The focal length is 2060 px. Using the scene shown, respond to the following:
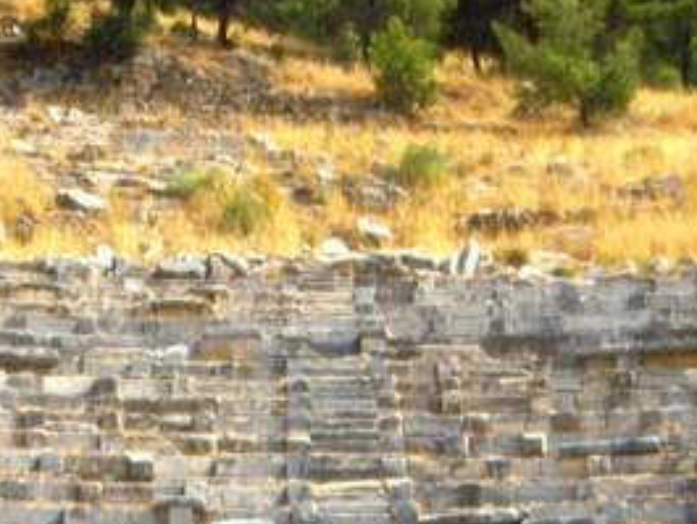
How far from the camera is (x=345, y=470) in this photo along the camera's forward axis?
520 inches

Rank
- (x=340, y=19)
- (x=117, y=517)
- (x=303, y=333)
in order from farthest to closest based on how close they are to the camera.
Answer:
(x=340, y=19)
(x=303, y=333)
(x=117, y=517)

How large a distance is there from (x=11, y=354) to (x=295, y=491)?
295 cm

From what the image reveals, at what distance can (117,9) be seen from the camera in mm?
27595

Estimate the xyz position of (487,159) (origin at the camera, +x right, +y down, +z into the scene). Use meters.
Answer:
(1.51, -1.12, 22.53)

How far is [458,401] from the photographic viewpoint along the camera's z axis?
1398 centimetres

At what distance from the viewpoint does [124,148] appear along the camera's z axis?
73.2 ft

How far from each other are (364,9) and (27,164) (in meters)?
10.0

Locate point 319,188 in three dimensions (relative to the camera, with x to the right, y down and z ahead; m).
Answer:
(-0.30, -0.76, 21.29)

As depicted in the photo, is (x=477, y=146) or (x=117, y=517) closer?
(x=117, y=517)

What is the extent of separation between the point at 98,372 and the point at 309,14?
640 inches

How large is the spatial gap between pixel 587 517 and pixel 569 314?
3327mm

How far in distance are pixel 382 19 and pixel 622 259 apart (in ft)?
38.4

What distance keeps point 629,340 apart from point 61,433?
4.18 metres

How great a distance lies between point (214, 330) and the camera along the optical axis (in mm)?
15291

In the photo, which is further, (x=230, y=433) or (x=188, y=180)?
(x=188, y=180)

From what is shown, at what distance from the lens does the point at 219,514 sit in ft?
41.2

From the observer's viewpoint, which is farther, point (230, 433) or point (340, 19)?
point (340, 19)

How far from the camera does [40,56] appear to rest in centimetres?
2671

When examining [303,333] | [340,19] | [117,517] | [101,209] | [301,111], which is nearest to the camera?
[117,517]

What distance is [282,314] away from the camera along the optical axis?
16.0 metres

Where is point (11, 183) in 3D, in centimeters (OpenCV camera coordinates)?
(-334, -78, 2033)

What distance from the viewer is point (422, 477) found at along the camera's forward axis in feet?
43.0
